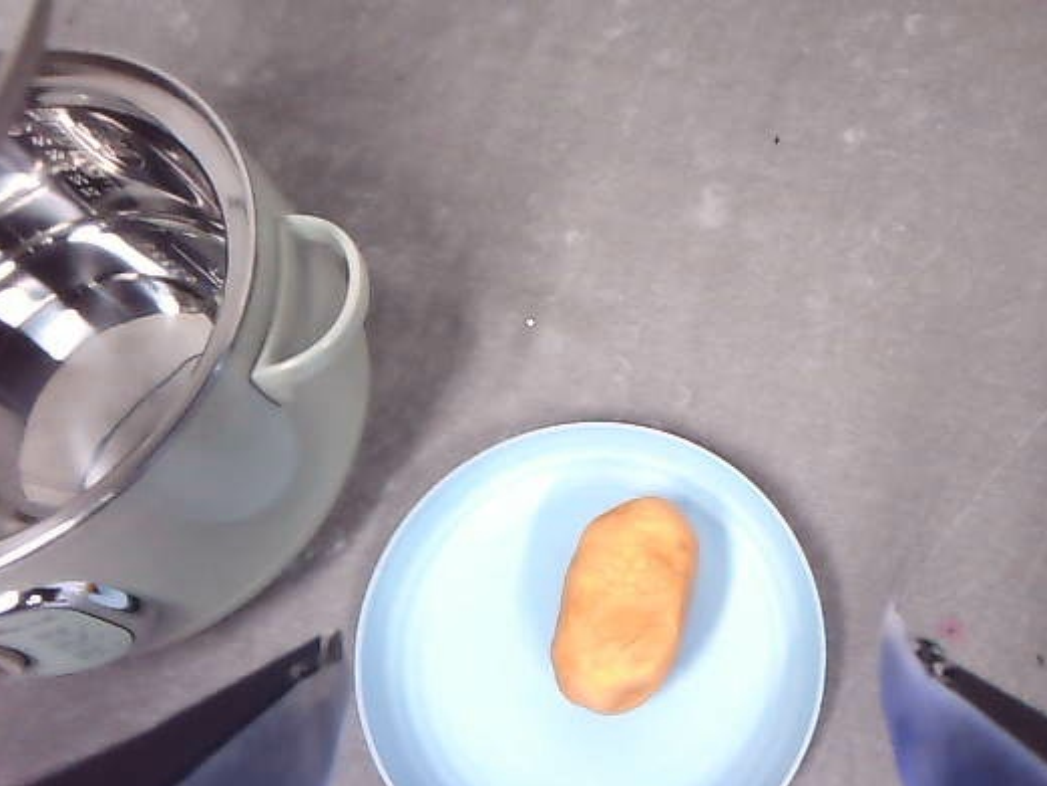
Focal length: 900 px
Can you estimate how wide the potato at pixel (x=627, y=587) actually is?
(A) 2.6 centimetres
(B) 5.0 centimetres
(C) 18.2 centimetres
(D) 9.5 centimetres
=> (B)
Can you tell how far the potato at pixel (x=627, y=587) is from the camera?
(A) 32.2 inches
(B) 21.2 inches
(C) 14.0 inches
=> (C)
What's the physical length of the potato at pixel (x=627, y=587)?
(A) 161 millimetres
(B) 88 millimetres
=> (B)
